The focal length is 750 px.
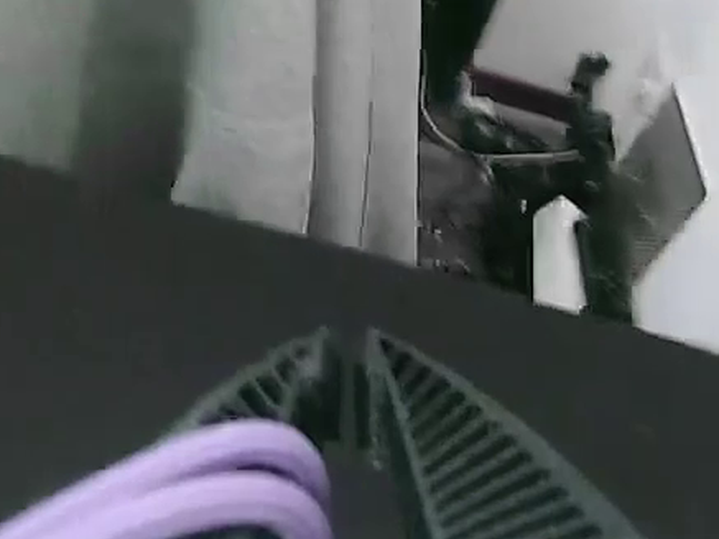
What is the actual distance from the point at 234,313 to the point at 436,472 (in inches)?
8.21

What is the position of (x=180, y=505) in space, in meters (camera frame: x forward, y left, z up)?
(0.086, 0.020, -0.026)

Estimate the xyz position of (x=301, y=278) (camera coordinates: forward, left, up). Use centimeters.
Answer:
(32.2, 2.5, -0.4)

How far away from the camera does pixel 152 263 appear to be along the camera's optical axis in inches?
12.25

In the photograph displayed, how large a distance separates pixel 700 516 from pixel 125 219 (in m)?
0.260

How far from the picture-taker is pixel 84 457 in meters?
0.253

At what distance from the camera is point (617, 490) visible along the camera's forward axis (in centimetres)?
28.1

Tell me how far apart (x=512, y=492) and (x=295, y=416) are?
0.113 feet

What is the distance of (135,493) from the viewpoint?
0.089 meters

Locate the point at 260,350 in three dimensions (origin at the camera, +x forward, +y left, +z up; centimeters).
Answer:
(29.4, 3.8, -3.2)

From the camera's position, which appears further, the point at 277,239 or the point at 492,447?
the point at 277,239

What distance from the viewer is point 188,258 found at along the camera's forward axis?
1.037 feet

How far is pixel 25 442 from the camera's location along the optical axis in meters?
0.253

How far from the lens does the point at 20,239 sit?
30.7 cm

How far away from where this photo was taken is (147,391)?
273 millimetres

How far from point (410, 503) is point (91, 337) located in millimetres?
205

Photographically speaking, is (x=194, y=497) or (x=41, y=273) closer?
(x=194, y=497)

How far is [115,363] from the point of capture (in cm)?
27.7

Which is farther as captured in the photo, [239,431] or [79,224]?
[79,224]
